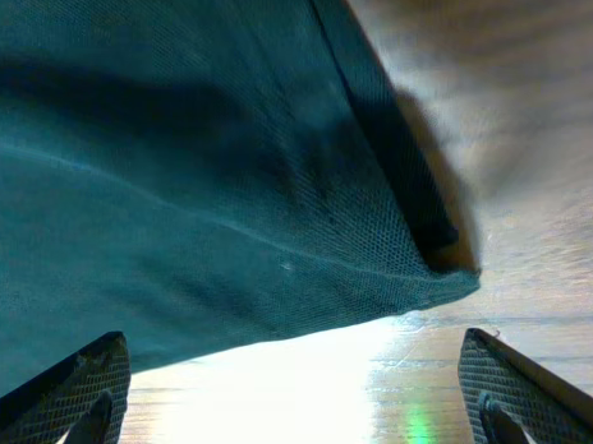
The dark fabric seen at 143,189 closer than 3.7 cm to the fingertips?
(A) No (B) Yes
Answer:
(A) No
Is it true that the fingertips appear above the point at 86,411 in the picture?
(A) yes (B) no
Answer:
(A) yes
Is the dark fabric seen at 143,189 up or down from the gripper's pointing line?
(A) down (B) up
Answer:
(B) up
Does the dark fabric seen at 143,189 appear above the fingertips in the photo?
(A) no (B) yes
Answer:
(B) yes
